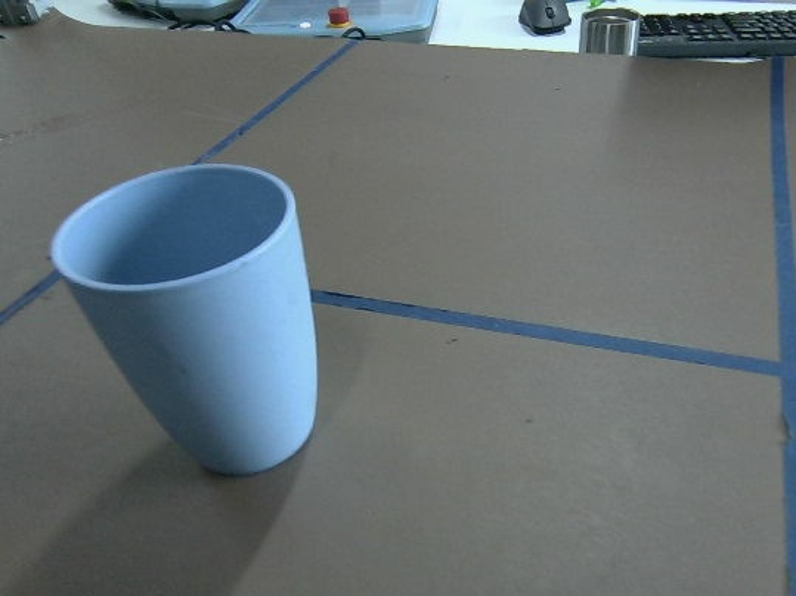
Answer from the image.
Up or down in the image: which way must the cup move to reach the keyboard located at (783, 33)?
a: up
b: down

a

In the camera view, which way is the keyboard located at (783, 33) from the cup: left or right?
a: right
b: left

a

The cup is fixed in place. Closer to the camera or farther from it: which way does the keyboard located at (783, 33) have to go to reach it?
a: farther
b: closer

b

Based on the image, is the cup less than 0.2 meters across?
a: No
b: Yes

b

